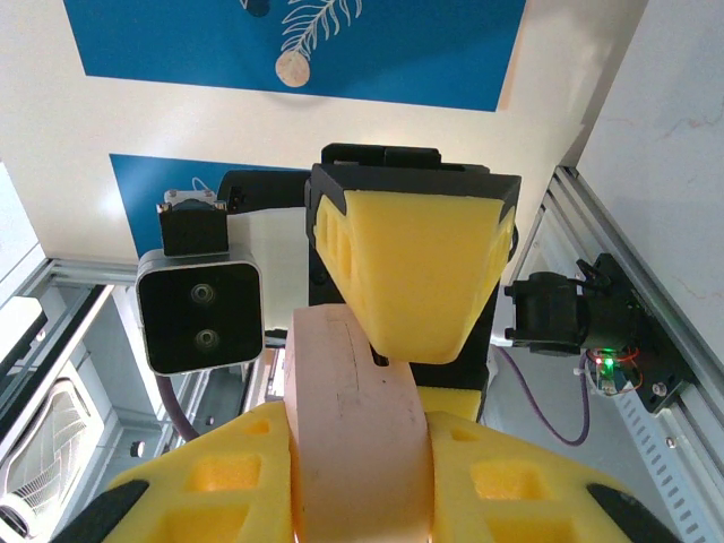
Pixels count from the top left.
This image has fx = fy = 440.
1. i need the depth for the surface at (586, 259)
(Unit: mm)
Estimated at 615 mm.
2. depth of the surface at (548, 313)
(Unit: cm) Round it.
Maybe 46 cm.
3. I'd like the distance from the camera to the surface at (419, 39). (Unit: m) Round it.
Estimated at 0.61 m.
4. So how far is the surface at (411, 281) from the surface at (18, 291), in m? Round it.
Close to 1.00 m.
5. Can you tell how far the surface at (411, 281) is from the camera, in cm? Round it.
The depth is 8 cm.
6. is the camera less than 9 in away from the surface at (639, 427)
no
